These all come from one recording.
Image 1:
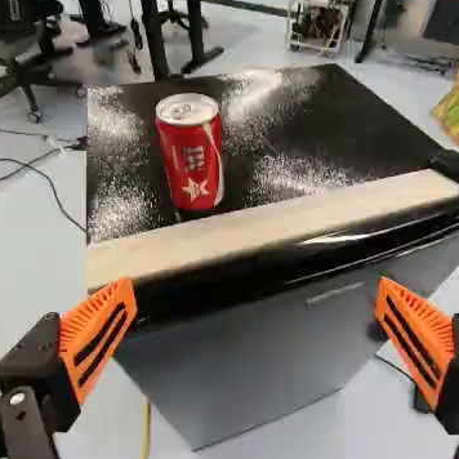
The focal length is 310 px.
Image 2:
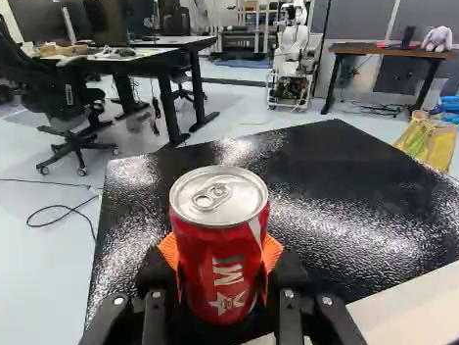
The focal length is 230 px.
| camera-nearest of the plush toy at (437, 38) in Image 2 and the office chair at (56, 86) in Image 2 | The office chair |
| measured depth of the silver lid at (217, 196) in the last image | 129 mm |
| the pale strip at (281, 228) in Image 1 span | 422 mm |
